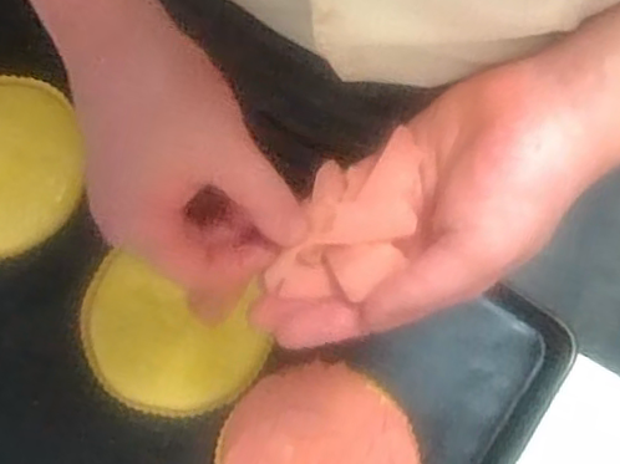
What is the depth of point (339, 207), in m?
0.367
